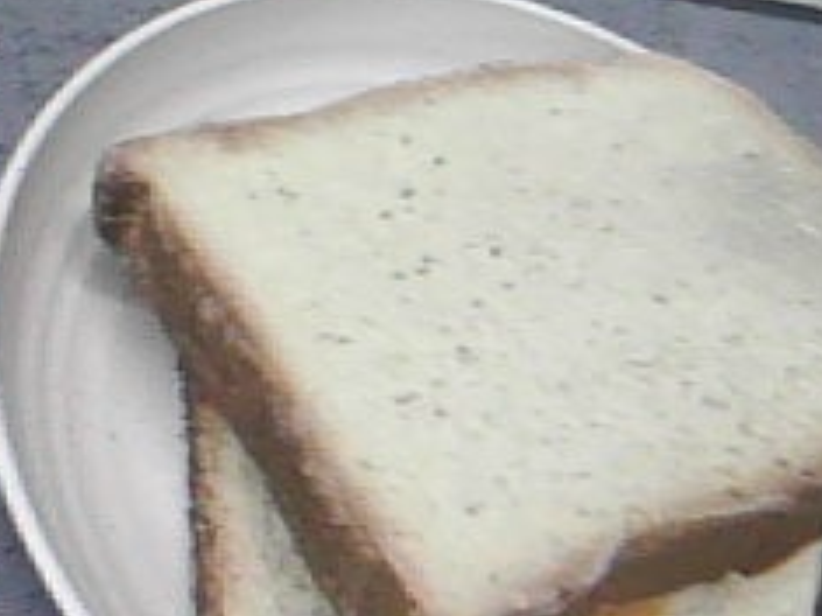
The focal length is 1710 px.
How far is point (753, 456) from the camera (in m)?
0.28
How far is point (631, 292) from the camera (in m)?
0.30
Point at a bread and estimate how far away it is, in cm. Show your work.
Location: (557, 341)
Opposite edges: (412, 84), (713, 577)
Size in the image = sqrt((713 - 412)^2 + (577 - 84)^2) = 578 px
Actual size: about 10.5 cm
Distance from the camera = focal length * actual size / size in the image = 1710 * 10.5 / 578 = 31.1 cm
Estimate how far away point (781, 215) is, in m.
0.32
